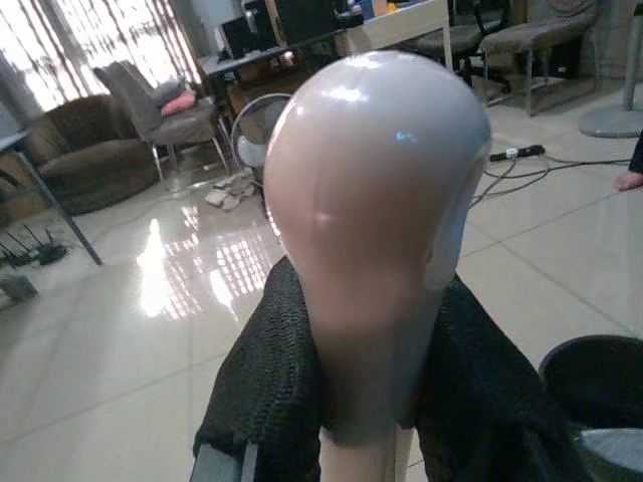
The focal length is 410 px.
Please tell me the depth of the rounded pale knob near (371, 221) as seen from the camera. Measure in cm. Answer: It's roughly 6.8 centimetres from the lens.
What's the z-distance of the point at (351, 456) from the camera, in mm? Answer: Maybe 82 millimetres.
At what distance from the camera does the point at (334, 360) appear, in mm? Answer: I'd estimate 64 millimetres.
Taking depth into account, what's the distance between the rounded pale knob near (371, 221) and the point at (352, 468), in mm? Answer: About 55 millimetres.
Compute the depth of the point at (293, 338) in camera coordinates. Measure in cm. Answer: Roughly 6.4 centimetres.
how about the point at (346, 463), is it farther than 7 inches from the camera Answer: no
